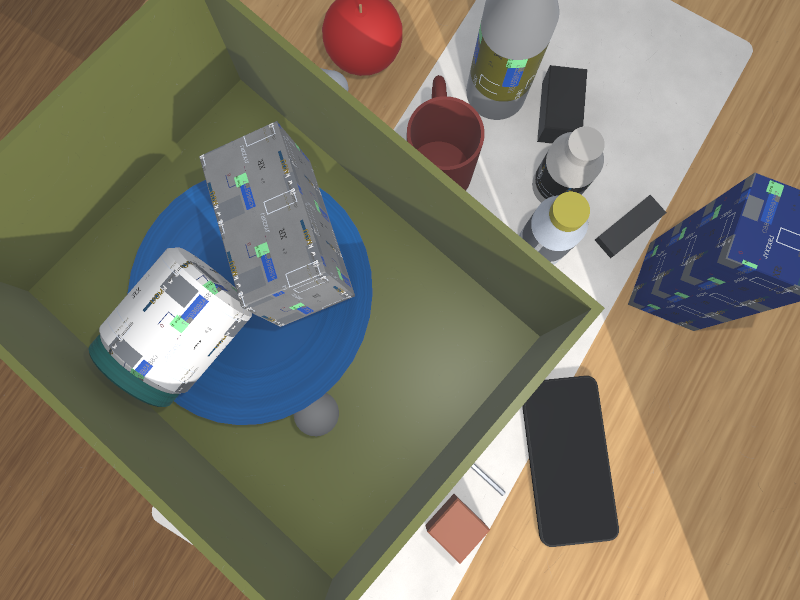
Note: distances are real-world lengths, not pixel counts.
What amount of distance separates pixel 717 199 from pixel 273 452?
16.81 inches

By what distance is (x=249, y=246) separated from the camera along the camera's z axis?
517 millimetres

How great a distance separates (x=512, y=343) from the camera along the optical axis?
63.1 centimetres

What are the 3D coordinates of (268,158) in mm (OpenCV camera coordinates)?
(-103, -111, 531)

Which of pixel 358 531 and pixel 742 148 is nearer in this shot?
pixel 358 531

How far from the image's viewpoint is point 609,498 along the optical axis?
603mm

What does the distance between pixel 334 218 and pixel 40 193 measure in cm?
24.0

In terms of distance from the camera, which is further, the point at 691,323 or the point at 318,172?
the point at 318,172

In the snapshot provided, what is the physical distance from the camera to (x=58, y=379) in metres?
0.489

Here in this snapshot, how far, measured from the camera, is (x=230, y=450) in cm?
61.2

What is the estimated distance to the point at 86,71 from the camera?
0.494 meters

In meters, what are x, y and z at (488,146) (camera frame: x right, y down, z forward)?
(0.087, -0.151, 0.667)

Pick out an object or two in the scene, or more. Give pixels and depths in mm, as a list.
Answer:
- box (275,227): 515 mm
- mug (447,133): 641 mm

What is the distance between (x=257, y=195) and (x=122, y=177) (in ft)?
0.595

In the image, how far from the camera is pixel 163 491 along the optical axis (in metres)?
0.459

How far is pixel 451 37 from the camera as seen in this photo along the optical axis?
68.6 centimetres

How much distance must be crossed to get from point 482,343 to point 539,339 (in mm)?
53

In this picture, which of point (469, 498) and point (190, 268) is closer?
point (190, 268)
